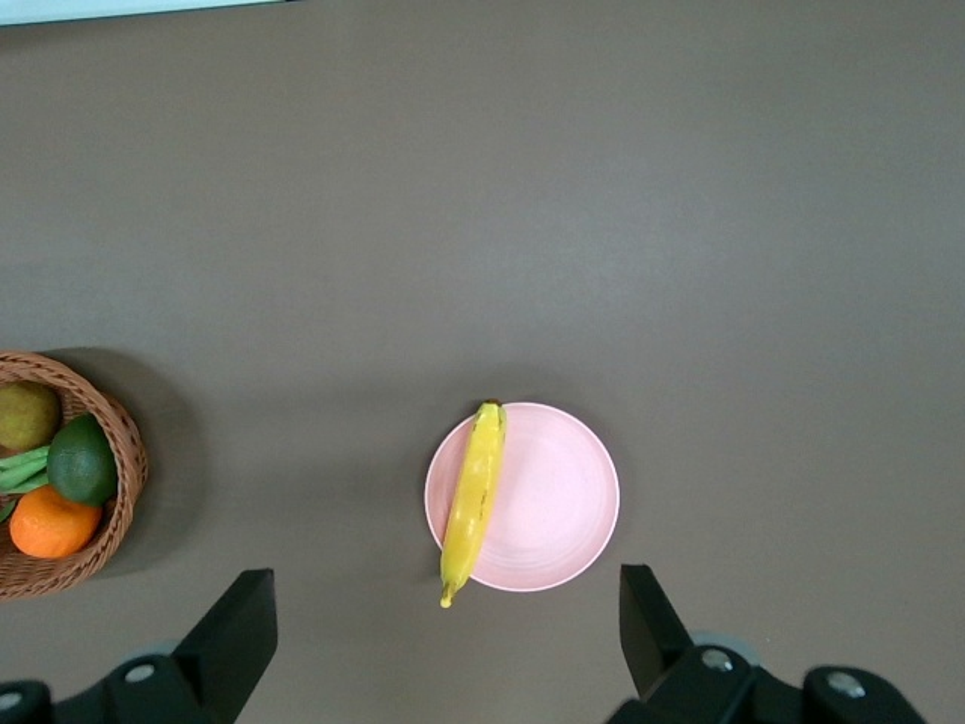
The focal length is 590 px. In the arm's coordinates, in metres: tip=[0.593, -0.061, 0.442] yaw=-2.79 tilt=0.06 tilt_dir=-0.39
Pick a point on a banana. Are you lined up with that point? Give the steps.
Banana: pixel (474, 498)
Spot straight below the gripper: (492, 390)
Gap right in the picture: about -0.018 m
Gap up in the picture: about -0.100 m
Picture right, in the arm's axes = (cos(yaw), sin(yaw)) = (cos(-2.79), sin(-2.79)) = (-0.939, -0.344)
Picture up, in the arm's axes = (-sin(yaw), cos(yaw)) = (0.344, -0.939)
Move = gap right * picture right + gap up * picture up = -0.018 * (-0.939, -0.344) + (-0.100) * (0.344, -0.939) = (-0.017, 0.100) m
Goal = tip + move = (0.593, -0.061) + (-0.017, 0.100) = (0.576, 0.039) m
Length of the move = sqrt((-0.017)^2 + 0.100^2) = 0.101 m
Lined up (within 0.02 m)? 0.101 >= 0.02, so no
